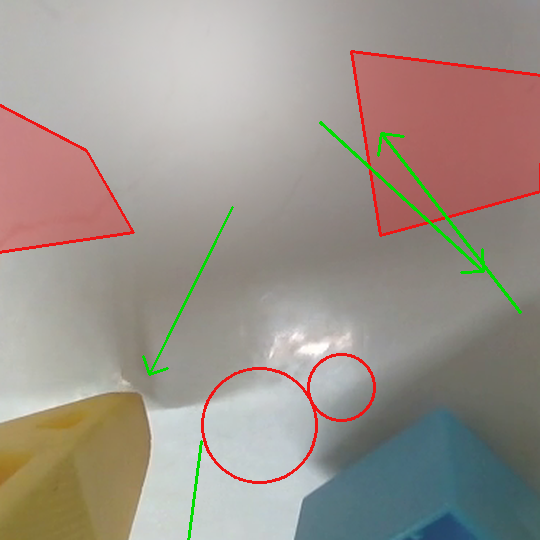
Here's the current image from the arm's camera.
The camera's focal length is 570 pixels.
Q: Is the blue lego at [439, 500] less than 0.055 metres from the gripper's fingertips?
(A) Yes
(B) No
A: (A) Yes
